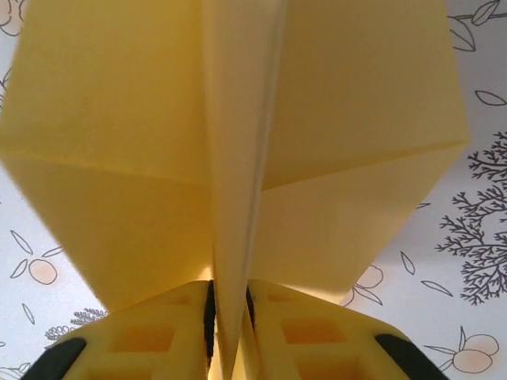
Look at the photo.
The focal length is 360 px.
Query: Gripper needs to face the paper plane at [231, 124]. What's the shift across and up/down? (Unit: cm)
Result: 0.1 centimeters right, 4.4 centimeters up
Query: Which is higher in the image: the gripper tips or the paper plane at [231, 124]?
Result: the paper plane at [231, 124]
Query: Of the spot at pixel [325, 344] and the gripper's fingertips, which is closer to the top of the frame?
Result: the gripper's fingertips
